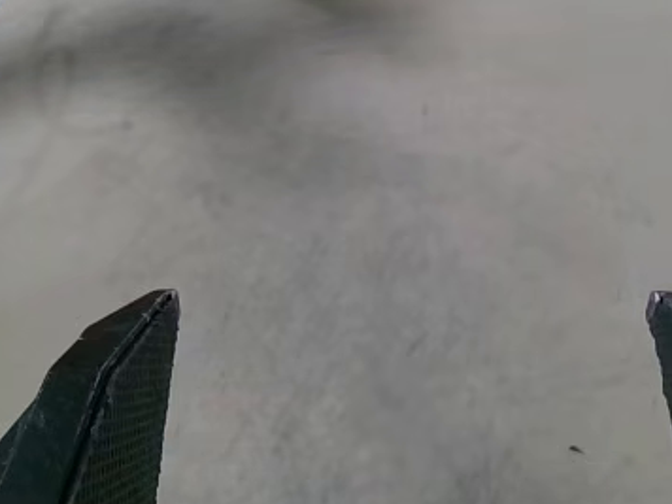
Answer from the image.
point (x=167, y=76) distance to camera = 12.3 inches
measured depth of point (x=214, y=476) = 7.3 inches
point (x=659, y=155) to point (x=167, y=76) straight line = 7.9 inches
